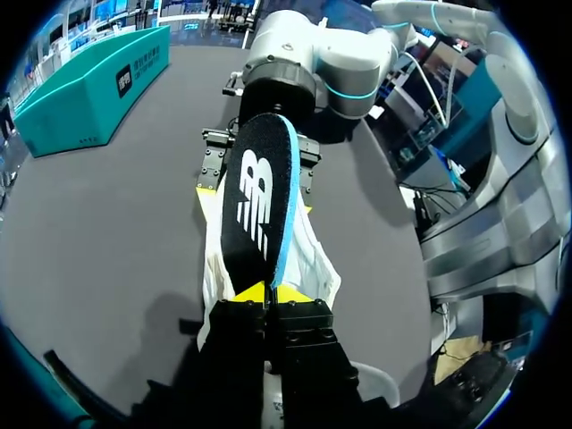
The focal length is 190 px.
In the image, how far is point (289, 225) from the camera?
3.89 inches

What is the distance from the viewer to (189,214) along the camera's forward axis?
211mm

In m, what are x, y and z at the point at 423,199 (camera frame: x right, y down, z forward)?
(0.759, -0.074, 0.787)

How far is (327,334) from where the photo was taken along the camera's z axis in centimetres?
6.8

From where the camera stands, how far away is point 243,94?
14.0 cm

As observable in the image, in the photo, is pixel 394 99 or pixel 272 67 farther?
pixel 394 99

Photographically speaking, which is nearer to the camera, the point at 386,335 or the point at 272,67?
the point at 272,67

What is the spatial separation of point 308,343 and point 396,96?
4.37 metres

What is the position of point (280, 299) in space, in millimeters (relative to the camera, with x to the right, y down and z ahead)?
(0, 46, 93)

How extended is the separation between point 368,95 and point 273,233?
11.77 inches

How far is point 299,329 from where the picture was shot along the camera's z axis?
0.07 meters

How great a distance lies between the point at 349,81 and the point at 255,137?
0.23 meters

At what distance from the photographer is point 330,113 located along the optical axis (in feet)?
1.39

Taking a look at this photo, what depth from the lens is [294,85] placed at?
125 mm

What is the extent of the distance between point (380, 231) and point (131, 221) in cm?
37.5

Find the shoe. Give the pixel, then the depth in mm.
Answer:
(308, 263), 129 mm

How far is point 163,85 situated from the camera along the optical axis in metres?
0.31

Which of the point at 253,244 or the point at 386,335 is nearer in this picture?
the point at 253,244
